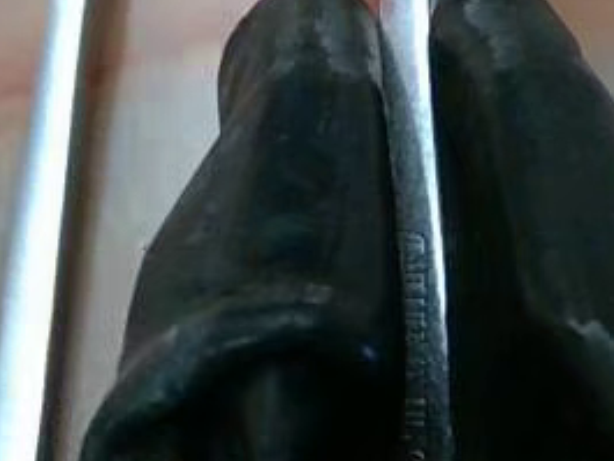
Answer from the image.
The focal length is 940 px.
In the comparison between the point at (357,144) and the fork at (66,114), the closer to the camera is the point at (357,144).
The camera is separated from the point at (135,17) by 11.0 cm.
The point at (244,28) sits 10.7 cm from the camera.
